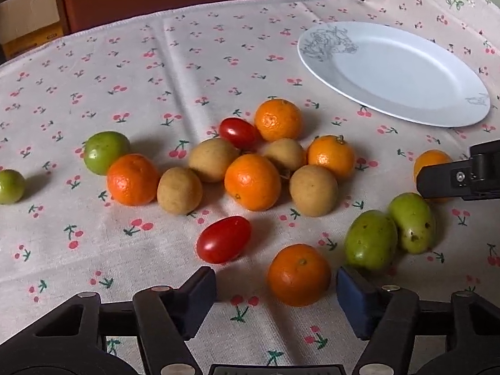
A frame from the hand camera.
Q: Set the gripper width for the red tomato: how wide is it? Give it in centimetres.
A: 2.2
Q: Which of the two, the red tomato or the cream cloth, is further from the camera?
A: cream cloth
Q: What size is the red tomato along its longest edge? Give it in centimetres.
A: 3.2
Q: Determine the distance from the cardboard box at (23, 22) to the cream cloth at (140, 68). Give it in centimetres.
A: 31.3
